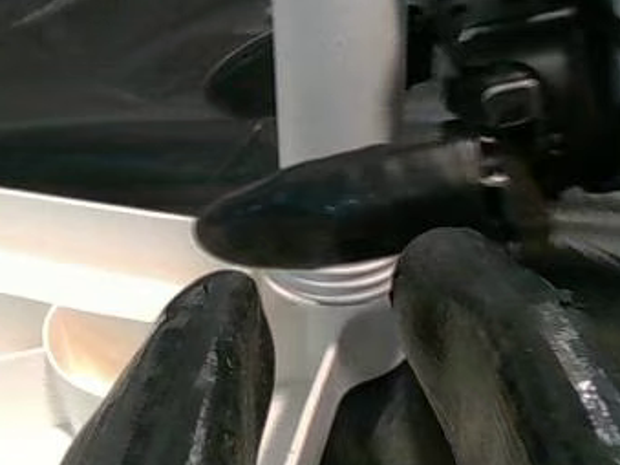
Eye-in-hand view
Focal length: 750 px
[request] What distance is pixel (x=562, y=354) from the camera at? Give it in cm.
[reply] 6.7
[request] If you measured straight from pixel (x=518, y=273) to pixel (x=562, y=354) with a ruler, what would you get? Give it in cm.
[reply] 1.6
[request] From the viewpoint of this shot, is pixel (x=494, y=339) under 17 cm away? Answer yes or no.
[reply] yes
